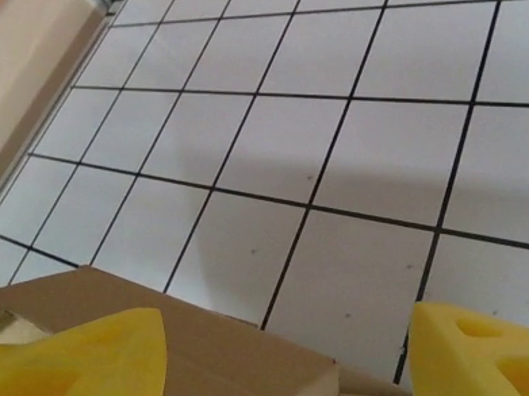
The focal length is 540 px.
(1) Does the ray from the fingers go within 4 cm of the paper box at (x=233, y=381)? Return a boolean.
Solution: False
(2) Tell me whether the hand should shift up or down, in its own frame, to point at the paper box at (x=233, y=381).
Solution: Down
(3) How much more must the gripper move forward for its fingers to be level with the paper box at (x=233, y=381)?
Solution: Around 3 cm
